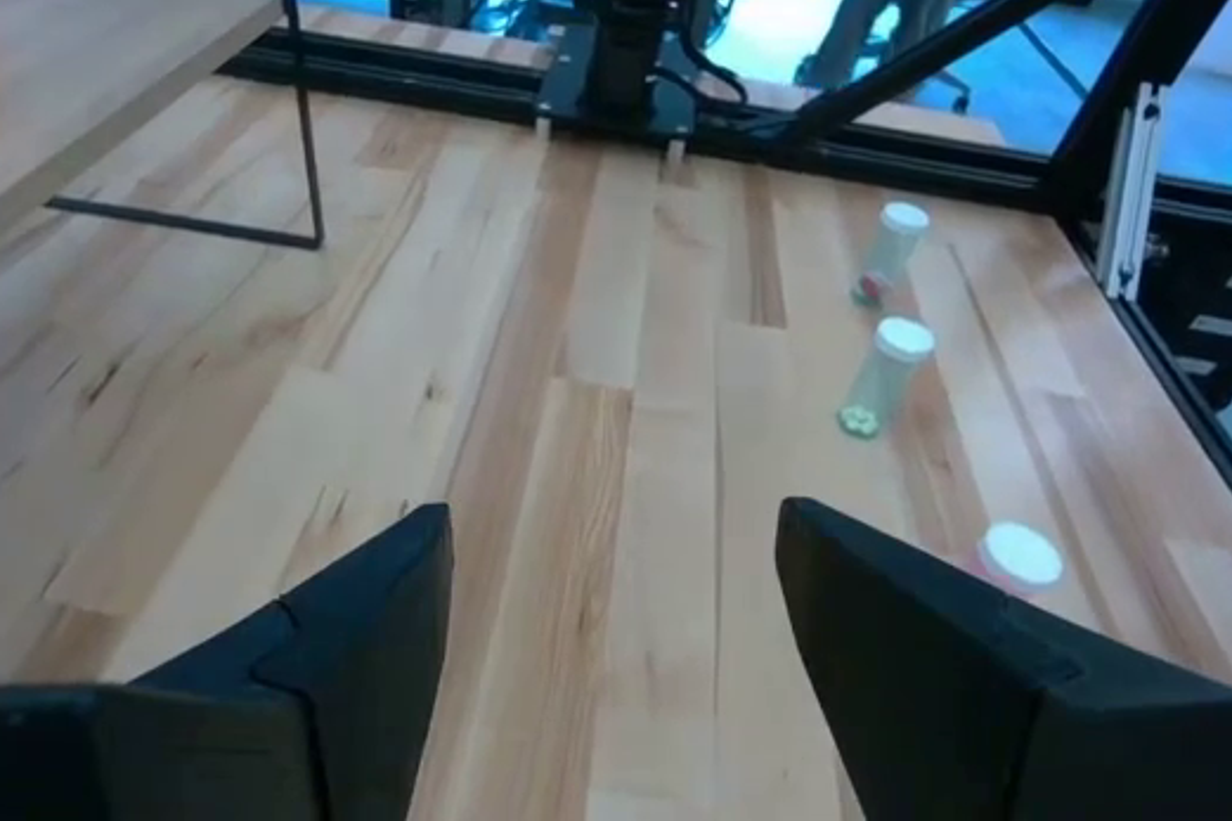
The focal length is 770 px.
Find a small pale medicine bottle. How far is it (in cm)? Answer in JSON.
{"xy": [902, 339], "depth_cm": 36.6}
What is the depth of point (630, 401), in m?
0.403
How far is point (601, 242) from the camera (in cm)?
51.2
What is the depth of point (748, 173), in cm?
60.8
